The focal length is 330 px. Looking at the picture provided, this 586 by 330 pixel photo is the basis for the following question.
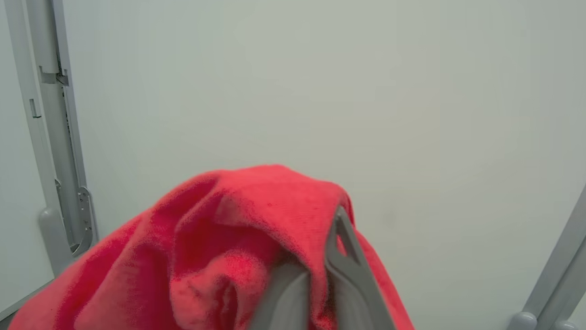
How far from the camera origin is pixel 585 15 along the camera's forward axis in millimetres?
452

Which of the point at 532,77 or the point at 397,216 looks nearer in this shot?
the point at 532,77

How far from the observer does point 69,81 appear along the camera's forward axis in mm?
770

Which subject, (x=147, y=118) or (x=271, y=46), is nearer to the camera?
(x=271, y=46)

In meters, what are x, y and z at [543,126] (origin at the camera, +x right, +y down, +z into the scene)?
(0.379, -0.060, 0.501)

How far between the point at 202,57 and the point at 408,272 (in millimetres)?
551

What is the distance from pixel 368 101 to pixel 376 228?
0.754ft

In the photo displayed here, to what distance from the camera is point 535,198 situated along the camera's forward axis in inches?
20.65

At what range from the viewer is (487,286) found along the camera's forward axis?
1.884 ft

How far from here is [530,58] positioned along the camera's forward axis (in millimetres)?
487

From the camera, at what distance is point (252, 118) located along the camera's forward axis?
657 mm

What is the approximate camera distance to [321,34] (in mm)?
571

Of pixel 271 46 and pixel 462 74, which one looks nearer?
pixel 462 74

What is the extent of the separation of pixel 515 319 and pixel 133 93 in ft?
2.808

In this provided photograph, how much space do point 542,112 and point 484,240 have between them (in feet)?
0.727

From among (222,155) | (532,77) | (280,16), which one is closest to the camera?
(532,77)

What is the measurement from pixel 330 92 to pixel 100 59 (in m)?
0.479

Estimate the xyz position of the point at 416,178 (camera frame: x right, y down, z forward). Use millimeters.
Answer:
(213, 22, 580)

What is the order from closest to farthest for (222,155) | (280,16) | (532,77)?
(532,77), (280,16), (222,155)

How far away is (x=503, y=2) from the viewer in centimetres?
48.0

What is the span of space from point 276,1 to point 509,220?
20.59 inches

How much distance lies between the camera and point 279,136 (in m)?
0.648

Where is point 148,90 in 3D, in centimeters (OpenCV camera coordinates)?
(-28.7, -14.5, 71.6)
